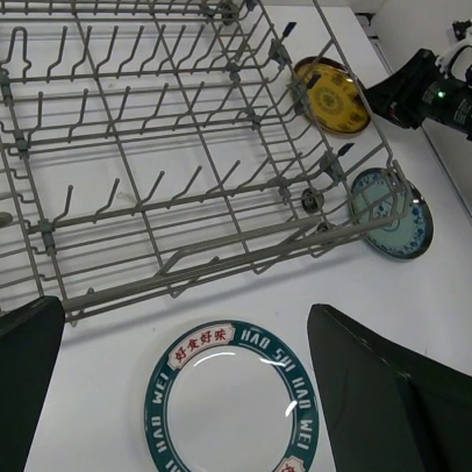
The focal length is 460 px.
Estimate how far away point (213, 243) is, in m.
0.546
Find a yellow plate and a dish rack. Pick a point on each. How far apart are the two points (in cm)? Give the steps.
Yellow plate: at (338, 109), depth ~ 74.0 cm
Dish rack: at (101, 143), depth ~ 55.0 cm
Offset in the image plane ~ 35.9 cm
Depth offset = 74.0 - 55.0 = 19.0 cm
Distance = sqrt(offset in the image plane**2 + depth offset**2) = sqrt(35.9**2 + 19.0**2) = 40.6 cm
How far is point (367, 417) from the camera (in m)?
0.096
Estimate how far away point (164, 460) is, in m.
0.445
